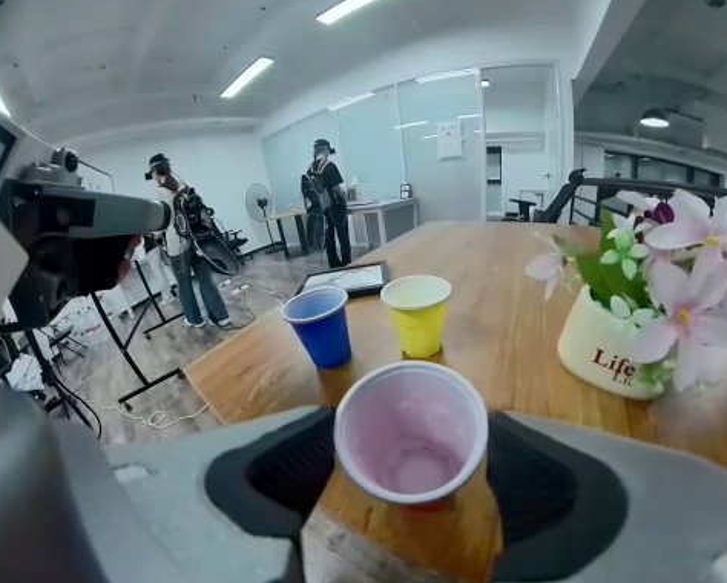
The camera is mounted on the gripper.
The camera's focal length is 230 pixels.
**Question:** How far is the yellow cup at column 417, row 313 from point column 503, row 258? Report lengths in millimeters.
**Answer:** around 381mm

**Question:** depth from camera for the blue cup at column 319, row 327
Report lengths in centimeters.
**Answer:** around 24cm

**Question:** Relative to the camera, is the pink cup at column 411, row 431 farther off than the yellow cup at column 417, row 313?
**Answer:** no

